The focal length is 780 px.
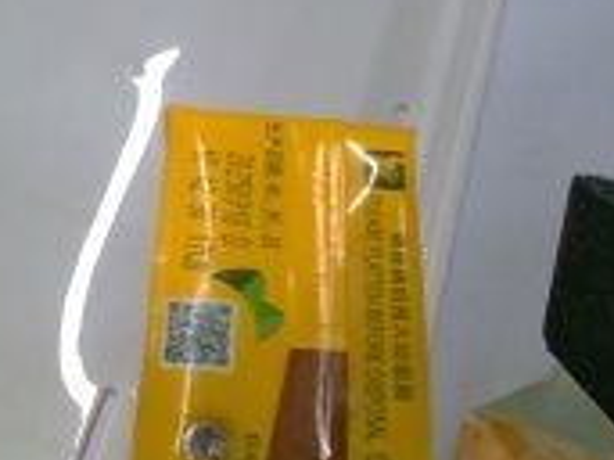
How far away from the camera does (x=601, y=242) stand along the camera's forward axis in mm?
101

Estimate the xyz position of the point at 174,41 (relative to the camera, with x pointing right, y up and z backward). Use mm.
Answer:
(-44, 62, -256)

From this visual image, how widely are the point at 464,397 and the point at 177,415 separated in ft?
0.418

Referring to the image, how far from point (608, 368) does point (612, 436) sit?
8.3 cm

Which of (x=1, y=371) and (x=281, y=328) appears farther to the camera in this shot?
(x=1, y=371)

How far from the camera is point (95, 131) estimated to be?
0.782 feet

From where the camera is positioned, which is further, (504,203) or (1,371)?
(504,203)

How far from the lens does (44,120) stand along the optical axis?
23.8 cm

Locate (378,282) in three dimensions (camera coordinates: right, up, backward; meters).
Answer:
(0.011, -0.008, -0.125)

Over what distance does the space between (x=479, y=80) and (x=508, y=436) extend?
0.349 ft

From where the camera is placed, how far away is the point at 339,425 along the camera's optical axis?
11.7 cm

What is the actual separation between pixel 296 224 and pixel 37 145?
0.449ft

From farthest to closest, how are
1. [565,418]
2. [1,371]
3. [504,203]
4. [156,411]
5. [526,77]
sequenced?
[526,77], [504,203], [1,371], [565,418], [156,411]

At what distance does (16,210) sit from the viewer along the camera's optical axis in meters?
0.224

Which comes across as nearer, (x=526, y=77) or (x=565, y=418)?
(x=565, y=418)

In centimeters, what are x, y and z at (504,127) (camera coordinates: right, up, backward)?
(6.2, 3.3, -26.0)

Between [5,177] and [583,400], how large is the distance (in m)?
0.168

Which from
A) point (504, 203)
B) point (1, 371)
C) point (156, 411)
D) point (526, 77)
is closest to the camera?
point (156, 411)

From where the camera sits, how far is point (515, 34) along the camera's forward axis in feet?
0.906

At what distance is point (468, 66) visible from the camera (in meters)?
0.245

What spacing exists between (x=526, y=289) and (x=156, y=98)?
5.00 inches

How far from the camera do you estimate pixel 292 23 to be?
265 millimetres

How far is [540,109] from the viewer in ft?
0.870
